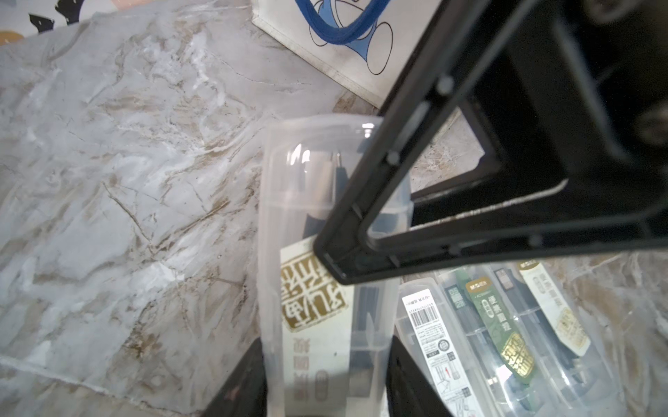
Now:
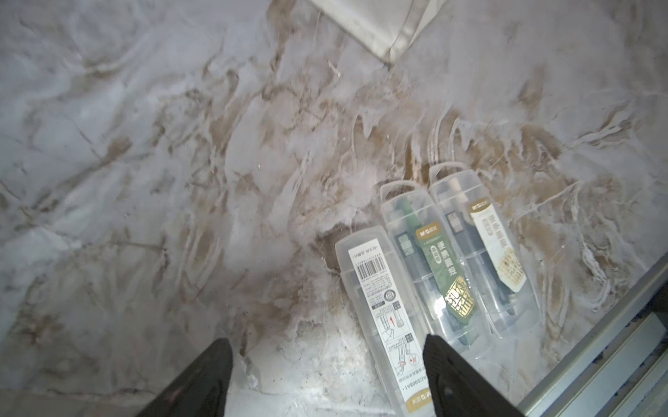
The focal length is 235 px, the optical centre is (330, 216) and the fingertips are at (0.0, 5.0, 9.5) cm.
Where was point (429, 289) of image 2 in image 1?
[483, 343]
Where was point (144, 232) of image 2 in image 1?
[231, 271]
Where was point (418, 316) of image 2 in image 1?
[474, 371]
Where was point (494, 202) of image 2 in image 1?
[544, 261]
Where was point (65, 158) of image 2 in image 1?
[183, 212]
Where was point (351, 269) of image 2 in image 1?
[405, 316]
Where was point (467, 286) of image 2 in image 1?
[524, 344]
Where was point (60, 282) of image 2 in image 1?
[165, 307]
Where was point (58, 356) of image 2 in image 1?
[154, 371]
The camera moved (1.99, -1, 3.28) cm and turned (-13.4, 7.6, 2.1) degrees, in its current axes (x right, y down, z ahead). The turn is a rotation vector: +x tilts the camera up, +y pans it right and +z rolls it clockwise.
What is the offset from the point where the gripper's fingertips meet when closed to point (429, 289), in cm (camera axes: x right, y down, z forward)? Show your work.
Match in image 1: (483, 343)
Lens distortion: small, but non-square pixels can throw off triangulation
Estimated depth ≈ 18.2 cm
Right of the camera ≈ 7.7 cm
Down from the camera ≈ 5.3 cm
From the fingertips = (right, down, depth) − fingertips = (7.7, 5.3, 18.2) − (0.0, 5.0, 9.5) = (7.7, 0.3, 8.7) cm
Between the fingers? no
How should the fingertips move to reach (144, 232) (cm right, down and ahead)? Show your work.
Match in image 1: (231, 271)
Lens distortion: small
With the camera's turn undone = (231, 271) rotated by (13.4, -7.6, -2.1) degrees = (197, 221)
Parallax in x = 197 − 144 = 53 px
Pixels from centre = 197 − 330 = -133 px
Depth = (focal length × move right − pixels from centre × move ahead) / parallax = (235 × 1.99 − (-133) × 3.28) / 53 = (467.65 − (-436.24)) / 53 = 903.89 / 53 = 17.1 cm
Right of the camera = (x − centre x) × depth / focal length = (144 − 330) × 17.1 / 235 = -13.5 cm
Down from the camera = (y − centre y) × depth / focal length = (232 − 216) × 17.1 / 235 = 1.2 cm
From the fingertips = (right, down, depth) − fingertips = (-13.5, 1.2, 17.1) − (0.0, 5.0, 9.5) = (-13.5, -3.8, 7.6) cm
Between the fingers? no
